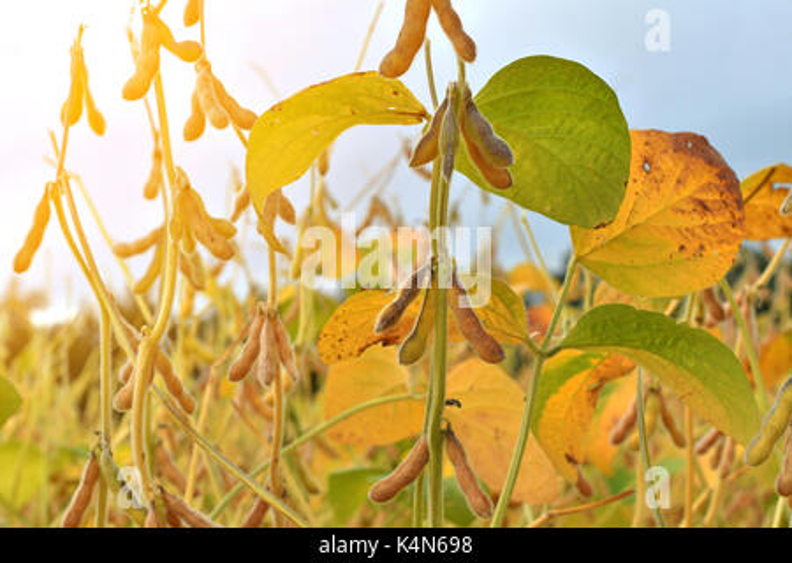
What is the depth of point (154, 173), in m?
0.43
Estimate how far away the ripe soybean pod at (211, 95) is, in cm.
35.0
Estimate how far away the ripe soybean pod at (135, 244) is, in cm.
46.1
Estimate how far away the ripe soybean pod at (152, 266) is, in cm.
44.2
